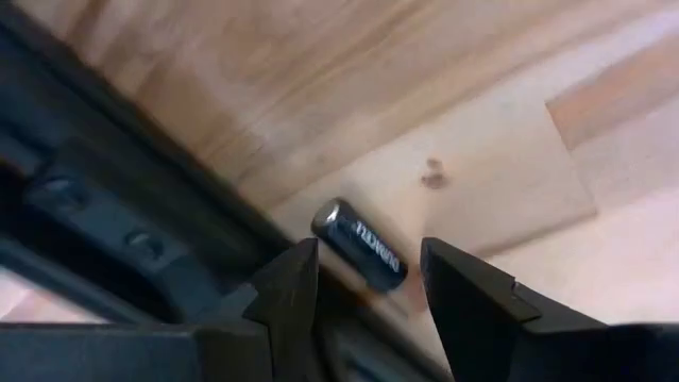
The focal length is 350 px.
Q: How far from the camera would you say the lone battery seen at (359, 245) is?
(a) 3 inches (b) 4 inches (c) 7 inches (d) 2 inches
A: (b) 4 inches
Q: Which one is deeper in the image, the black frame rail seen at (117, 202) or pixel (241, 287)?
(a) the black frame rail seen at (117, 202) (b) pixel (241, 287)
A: (a) the black frame rail seen at (117, 202)
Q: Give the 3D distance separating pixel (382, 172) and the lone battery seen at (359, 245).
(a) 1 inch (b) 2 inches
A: (a) 1 inch
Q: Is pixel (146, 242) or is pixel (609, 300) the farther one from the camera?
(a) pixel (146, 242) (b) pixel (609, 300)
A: (b) pixel (609, 300)
